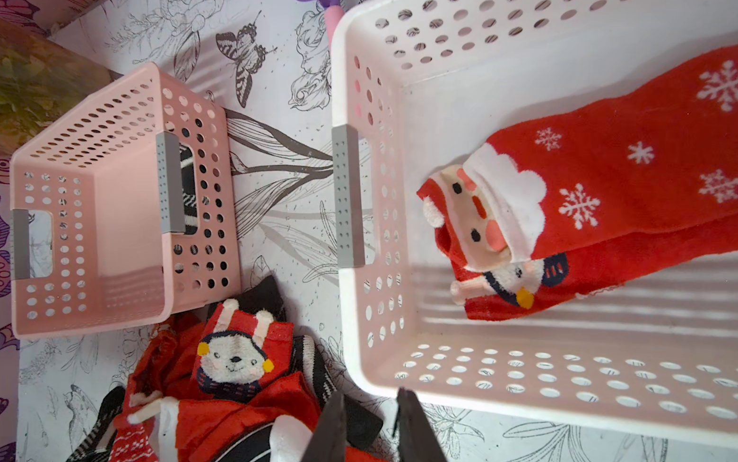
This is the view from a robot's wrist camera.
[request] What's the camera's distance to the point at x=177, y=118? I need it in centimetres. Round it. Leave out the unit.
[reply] 29
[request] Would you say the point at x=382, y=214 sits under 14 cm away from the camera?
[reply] No.
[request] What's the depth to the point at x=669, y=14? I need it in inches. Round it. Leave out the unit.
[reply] 7
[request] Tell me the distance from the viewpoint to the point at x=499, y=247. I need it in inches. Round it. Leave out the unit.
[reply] 8
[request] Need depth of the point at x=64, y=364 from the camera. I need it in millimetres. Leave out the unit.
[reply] 482
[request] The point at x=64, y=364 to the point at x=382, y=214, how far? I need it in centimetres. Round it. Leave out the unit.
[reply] 57
